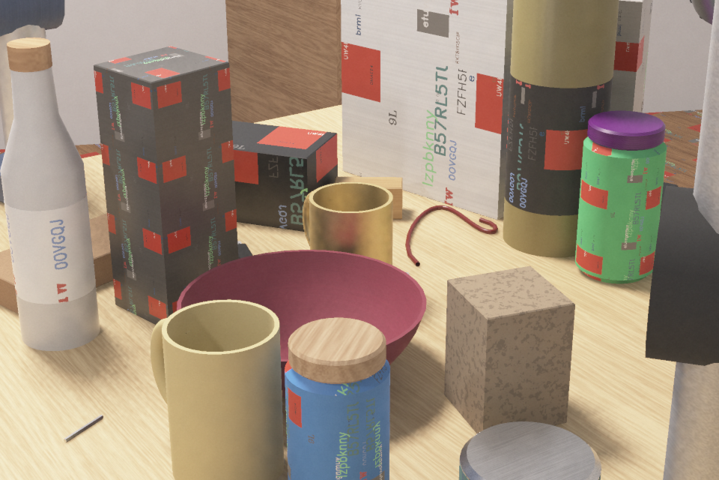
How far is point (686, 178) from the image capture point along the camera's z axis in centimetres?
334.3

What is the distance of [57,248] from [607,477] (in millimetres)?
424

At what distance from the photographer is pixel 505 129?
1.144m

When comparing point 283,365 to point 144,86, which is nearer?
point 283,365

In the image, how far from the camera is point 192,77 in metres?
0.918

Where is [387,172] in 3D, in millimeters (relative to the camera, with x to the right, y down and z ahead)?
(28, -68, 1255)

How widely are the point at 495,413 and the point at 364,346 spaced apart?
0.469ft

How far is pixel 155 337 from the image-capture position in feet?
2.659

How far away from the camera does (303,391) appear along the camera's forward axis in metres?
0.718

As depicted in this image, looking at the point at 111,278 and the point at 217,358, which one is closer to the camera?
the point at 217,358

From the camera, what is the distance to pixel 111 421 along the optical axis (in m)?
0.853

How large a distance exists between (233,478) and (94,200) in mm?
530

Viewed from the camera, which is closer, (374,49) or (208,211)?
(208,211)

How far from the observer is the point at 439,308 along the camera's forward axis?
3.307 ft

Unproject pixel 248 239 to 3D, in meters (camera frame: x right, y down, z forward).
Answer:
(-0.102, 0.000, 1.137)

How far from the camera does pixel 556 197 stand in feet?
3.528

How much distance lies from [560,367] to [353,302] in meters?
0.197
